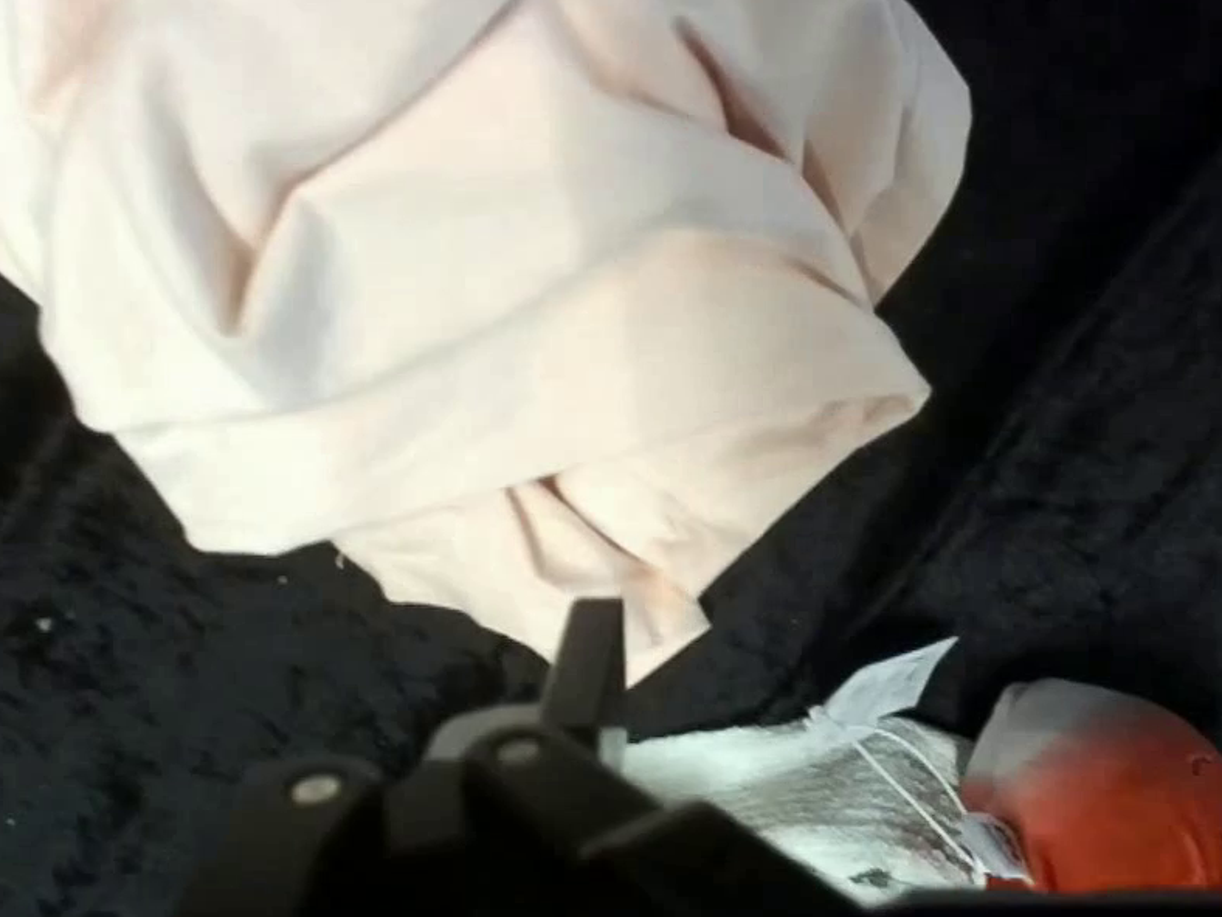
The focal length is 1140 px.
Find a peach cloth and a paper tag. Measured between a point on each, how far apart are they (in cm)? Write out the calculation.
Peach cloth: at (447, 193), depth ≈ 23.9 cm
Paper tag: at (881, 689), depth ≈ 35.3 cm
Offset across the image ≈ 16.5 cm
Depth offset = 35.3 − 23.9 = 11.4 cm
Distance = √(offset across the image² + depth offset²) = √(16.5² + 11.4²) = 20.1 cm
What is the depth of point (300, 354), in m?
0.250
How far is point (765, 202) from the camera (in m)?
0.258
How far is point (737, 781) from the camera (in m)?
0.357
